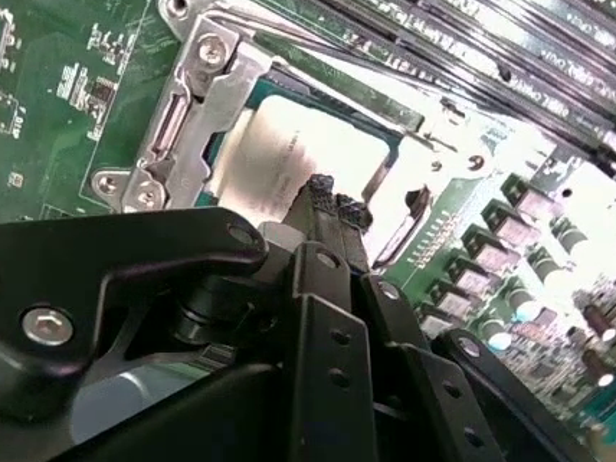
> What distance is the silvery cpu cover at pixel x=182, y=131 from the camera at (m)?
0.157 m.
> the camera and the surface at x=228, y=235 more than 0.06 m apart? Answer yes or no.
Yes.
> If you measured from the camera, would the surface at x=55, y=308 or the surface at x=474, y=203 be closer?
The surface at x=55, y=308.
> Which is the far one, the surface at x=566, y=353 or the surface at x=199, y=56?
The surface at x=566, y=353.
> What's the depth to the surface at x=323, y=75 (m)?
0.155 m.
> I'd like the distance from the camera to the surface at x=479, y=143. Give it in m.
0.168 m.
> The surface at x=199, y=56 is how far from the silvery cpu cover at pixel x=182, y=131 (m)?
0.021 m.
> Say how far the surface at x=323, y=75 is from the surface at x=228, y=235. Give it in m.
0.065 m.
